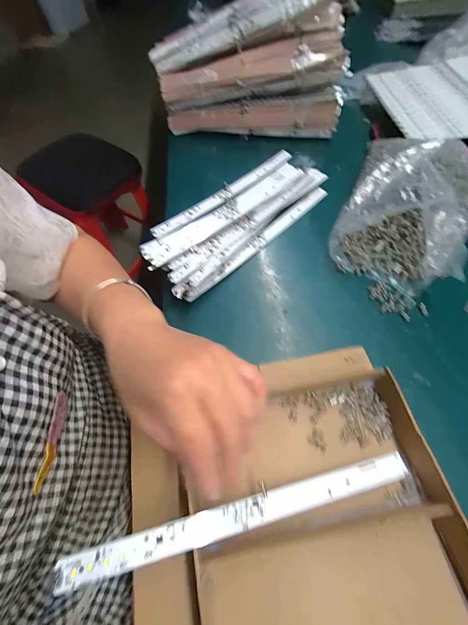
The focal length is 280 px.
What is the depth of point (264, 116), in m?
0.470
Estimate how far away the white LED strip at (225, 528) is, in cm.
21.6
